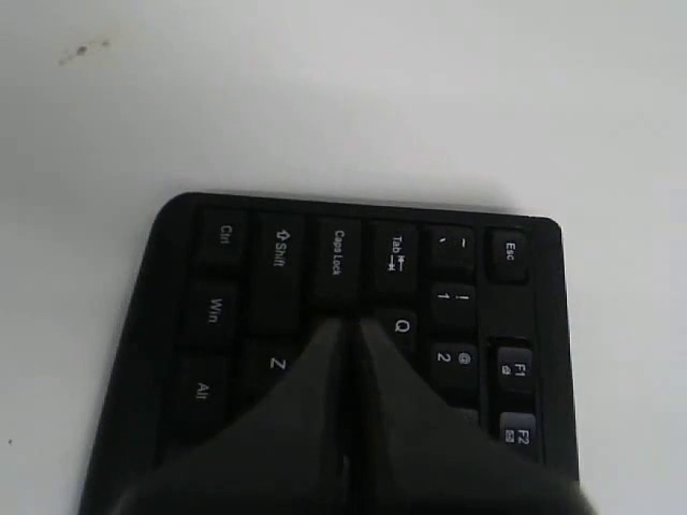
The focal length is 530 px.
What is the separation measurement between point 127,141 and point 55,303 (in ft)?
0.211

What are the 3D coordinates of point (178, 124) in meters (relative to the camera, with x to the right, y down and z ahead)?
(-0.063, -0.043, 0.205)

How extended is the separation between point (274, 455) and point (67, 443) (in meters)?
0.139

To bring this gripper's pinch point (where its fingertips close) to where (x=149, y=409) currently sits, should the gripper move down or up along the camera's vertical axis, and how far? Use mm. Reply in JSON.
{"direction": "down", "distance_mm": 18}

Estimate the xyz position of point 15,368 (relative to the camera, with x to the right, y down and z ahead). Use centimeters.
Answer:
(-10.7, 4.3, 17.4)

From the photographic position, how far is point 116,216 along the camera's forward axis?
0.631 ft

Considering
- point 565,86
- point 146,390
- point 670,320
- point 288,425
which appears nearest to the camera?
point 288,425

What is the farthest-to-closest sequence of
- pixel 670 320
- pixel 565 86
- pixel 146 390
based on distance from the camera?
pixel 565 86
pixel 670 320
pixel 146 390

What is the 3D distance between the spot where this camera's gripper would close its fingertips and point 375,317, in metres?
0.049

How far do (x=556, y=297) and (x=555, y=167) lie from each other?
60mm

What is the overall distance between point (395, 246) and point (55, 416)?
0.122 meters

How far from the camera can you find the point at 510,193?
0.675 ft

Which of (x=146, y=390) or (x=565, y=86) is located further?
(x=565, y=86)

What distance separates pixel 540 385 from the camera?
0.166 meters

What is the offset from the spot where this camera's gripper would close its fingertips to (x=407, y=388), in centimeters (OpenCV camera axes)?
(0.9, -0.9, -3.6)

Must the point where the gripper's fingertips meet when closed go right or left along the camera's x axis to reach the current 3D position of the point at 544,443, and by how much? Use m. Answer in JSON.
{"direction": "right", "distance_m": 0.059}

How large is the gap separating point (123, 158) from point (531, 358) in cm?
16.0

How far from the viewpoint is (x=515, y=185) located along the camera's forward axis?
20.7 centimetres

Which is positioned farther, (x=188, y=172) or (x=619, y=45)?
(x=619, y=45)

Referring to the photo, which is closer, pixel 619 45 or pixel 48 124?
pixel 48 124

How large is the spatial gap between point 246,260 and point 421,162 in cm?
8.0

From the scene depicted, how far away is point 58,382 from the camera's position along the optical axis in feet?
0.571

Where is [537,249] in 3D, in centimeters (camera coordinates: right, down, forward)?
(6.6, 0.5, 18.1)

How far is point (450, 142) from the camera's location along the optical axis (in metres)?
0.211

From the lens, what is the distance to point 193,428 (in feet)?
0.514

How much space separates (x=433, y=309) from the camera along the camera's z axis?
0.170 metres

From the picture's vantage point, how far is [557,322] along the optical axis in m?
0.174
